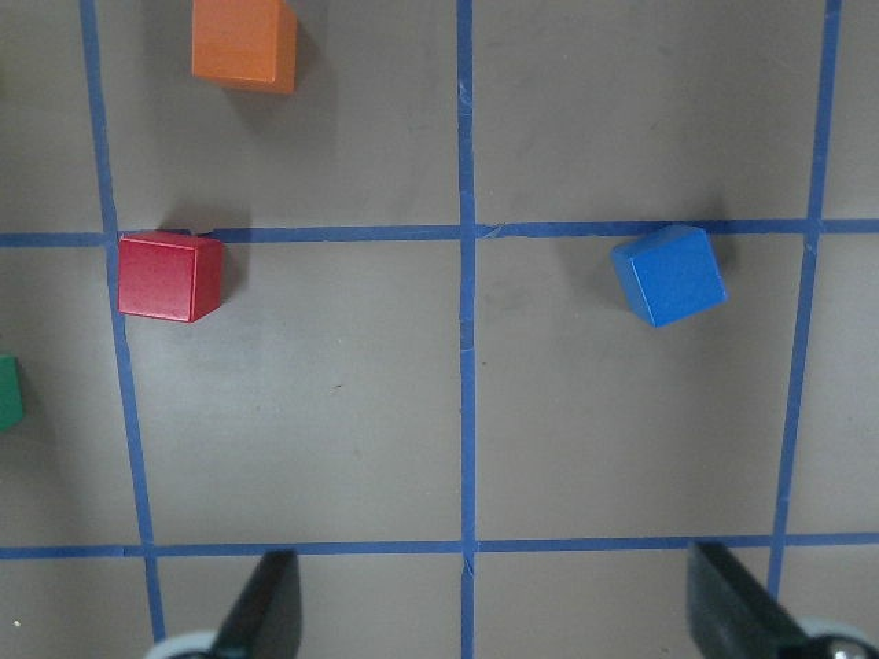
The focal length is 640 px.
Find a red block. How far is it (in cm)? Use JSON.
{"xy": [169, 271], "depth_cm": 39.7}
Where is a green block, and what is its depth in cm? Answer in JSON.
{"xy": [10, 394], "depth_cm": 45.3}
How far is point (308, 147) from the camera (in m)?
0.428
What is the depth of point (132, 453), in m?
0.475
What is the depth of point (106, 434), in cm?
47.2
